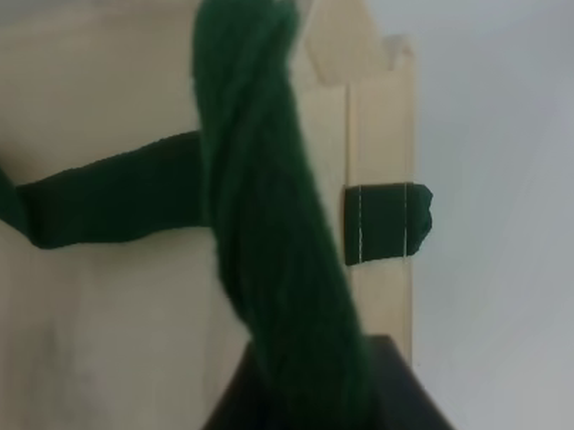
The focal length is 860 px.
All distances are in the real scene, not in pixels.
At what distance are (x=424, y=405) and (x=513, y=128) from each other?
1.145ft

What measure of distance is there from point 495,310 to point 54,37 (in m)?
0.25

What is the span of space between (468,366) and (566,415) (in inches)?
2.16

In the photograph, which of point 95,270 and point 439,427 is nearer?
point 439,427

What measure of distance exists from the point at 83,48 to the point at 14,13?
0.196 feet

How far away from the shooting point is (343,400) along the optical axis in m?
0.10

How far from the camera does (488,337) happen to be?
409mm

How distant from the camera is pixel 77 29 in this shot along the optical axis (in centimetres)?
40.7

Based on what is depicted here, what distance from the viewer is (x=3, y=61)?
417 millimetres

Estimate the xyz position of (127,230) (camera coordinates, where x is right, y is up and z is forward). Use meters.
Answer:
(-0.068, -0.007, 0.369)

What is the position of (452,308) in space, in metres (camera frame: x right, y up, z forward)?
(0.078, -0.044, 0.407)

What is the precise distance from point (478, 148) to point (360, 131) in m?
0.06

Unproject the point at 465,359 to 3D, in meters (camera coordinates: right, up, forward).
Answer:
(0.083, -0.068, 0.404)

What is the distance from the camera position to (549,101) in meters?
0.44

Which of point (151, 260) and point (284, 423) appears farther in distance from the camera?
point (151, 260)

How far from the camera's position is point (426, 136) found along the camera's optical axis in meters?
0.42

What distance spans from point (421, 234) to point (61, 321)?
0.17 m

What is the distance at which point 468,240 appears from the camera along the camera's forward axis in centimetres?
41.4

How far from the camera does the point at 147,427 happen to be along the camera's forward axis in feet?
1.22

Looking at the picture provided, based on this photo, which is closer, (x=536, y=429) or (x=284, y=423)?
(x=284, y=423)

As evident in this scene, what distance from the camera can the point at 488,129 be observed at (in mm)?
426
